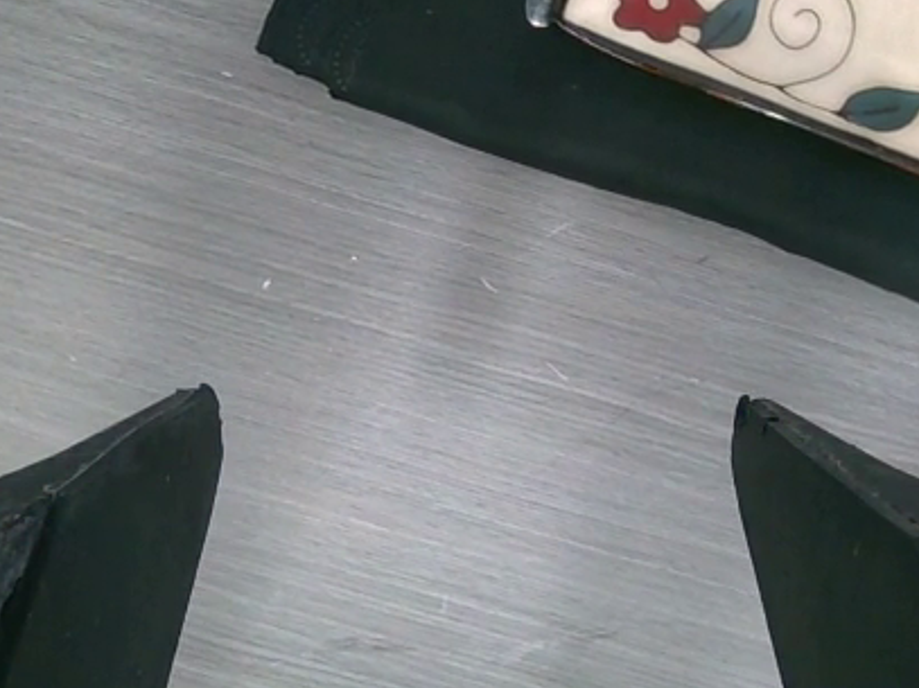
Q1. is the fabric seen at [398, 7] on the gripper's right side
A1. no

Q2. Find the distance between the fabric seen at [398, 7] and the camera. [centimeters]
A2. 36.5

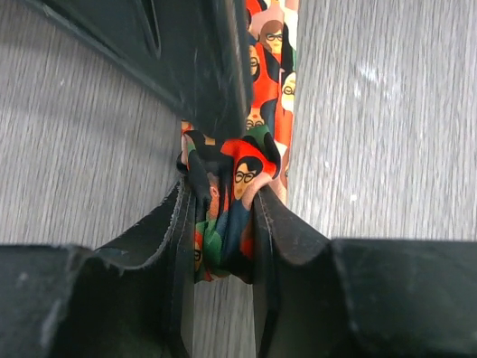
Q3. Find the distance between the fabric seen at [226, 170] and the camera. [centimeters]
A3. 12.7

